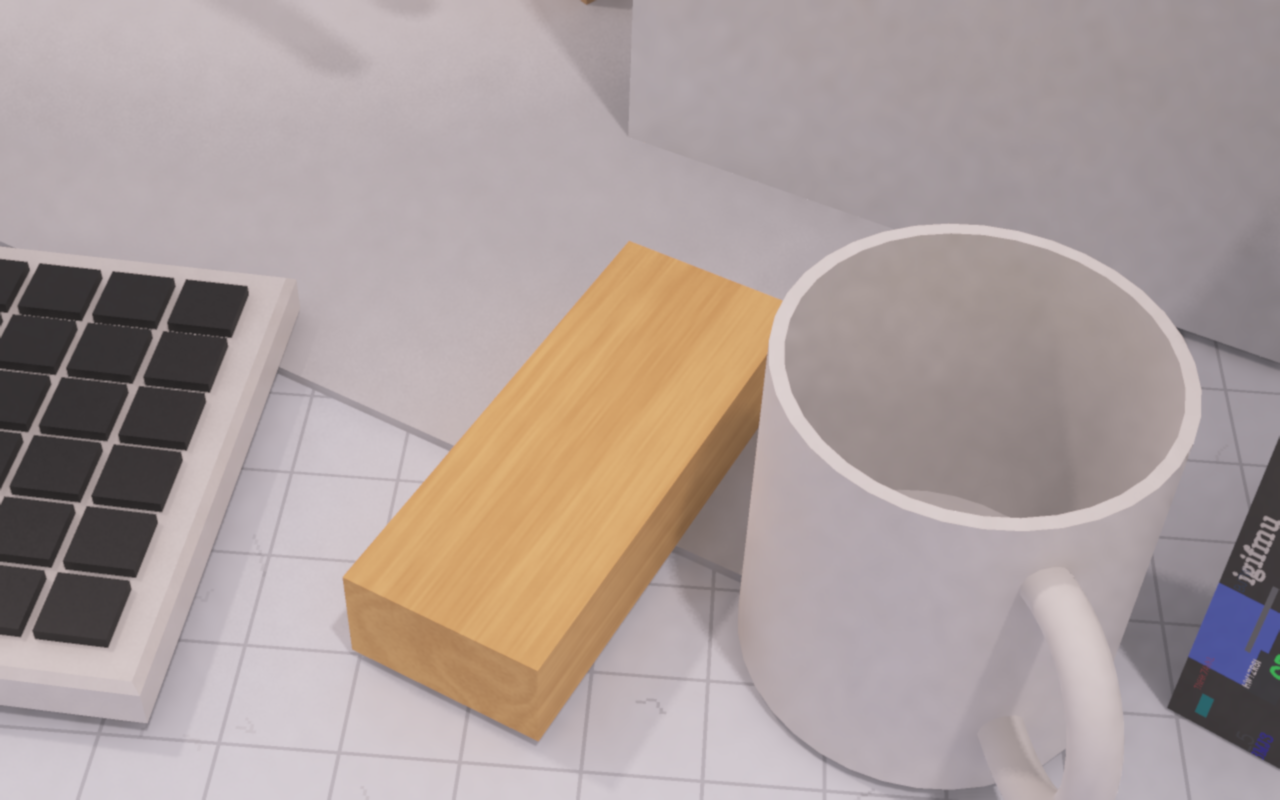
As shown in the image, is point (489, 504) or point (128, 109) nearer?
point (489, 504)

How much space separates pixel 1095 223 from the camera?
48.3 cm

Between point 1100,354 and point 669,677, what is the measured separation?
0.117 metres

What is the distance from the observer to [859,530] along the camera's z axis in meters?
0.344

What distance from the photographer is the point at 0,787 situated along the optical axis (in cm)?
38.8

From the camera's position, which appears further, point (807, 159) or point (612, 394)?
point (807, 159)

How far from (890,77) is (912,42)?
0.013 meters

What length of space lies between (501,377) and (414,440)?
0.094 ft

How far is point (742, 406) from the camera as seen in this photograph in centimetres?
44.2

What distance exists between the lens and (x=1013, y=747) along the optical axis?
0.370m

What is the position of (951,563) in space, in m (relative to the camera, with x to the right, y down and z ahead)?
(0.057, 0.030, 0.339)

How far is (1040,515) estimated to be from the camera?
431mm

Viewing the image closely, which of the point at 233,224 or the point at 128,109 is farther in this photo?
the point at 128,109

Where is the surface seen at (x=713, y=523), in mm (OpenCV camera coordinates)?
(17, 29, 440)

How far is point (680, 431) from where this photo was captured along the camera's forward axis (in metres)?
0.425

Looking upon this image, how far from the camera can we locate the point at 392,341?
18.87 inches

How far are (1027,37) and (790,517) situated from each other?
16.1 centimetres
